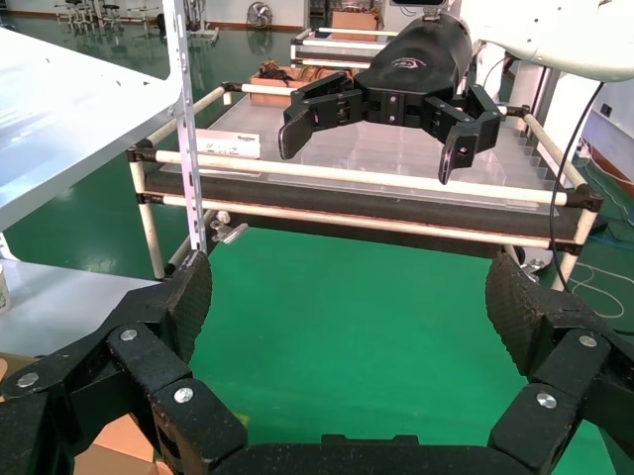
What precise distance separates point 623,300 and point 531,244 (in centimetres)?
132.3

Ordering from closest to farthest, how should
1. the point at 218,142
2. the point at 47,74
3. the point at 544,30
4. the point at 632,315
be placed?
the point at 544,30
the point at 47,74
the point at 218,142
the point at 632,315

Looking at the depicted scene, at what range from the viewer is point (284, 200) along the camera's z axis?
102.8cm

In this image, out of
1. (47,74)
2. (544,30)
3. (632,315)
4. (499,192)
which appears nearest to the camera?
(544,30)

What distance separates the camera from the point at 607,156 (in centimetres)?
289.6

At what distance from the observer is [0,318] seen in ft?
2.540

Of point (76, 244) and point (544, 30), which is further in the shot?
point (76, 244)

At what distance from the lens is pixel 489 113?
10.50 inches

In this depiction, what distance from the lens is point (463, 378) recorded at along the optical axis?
22.53 inches

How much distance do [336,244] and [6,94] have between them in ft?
1.770

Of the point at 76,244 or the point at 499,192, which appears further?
the point at 76,244

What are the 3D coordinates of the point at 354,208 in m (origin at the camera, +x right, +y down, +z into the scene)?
(0.088, -0.068, 1.011)

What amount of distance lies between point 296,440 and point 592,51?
559 millimetres

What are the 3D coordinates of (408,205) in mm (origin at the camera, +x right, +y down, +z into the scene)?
(214, -75, 998)

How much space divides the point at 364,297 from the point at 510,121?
39.37 inches

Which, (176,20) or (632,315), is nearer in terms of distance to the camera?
(176,20)

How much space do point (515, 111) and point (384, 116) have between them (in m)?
1.225

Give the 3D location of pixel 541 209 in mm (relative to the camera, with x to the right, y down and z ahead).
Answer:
(529, -67, 999)

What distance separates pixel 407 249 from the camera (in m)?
0.814

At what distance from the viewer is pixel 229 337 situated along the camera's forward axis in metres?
0.612

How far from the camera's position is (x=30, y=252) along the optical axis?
212.3 cm

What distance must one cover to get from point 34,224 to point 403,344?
236.2 cm

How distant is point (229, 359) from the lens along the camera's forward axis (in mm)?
582
